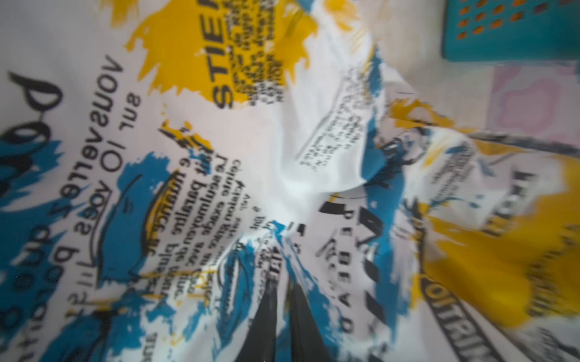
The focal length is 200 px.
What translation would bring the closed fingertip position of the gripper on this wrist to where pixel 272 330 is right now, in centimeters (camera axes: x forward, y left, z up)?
(-2.6, 0.3, 0.4)

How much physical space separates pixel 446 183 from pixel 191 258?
15.7cm

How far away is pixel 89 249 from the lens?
0.234 ft

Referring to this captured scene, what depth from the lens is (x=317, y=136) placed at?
96 millimetres

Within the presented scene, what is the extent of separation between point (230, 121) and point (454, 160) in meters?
0.137

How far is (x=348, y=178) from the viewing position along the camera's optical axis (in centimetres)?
11.5

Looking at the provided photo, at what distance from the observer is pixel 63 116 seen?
2.26 inches

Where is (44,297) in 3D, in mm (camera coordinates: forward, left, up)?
(69, 81, -37)

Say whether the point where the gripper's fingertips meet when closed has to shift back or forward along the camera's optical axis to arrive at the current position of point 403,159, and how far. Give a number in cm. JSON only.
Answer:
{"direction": "forward", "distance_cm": 3.1}

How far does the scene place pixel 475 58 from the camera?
210 mm

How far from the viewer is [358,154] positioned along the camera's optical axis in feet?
0.356

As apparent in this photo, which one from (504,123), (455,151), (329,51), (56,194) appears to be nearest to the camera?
(56,194)

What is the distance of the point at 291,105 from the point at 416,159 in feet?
0.293

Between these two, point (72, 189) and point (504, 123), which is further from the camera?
point (504, 123)

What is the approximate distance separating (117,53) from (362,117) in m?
0.097

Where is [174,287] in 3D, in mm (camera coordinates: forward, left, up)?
(99, 53, -49)

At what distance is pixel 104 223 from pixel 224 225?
43 millimetres

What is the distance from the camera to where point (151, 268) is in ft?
0.290

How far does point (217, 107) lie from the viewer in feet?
0.249

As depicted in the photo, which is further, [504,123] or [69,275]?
[504,123]

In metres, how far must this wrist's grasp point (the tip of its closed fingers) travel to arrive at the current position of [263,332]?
0.029

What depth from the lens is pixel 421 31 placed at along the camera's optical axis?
20.1 centimetres

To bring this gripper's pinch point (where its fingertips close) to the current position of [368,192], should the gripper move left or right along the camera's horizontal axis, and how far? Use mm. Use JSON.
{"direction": "right", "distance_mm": 53}

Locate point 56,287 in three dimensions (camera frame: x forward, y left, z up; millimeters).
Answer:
(69, 78, -34)

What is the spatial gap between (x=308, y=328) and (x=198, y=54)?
9.2 centimetres

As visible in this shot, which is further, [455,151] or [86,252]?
[455,151]

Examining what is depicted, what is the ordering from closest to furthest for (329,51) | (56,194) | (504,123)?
(56,194), (329,51), (504,123)
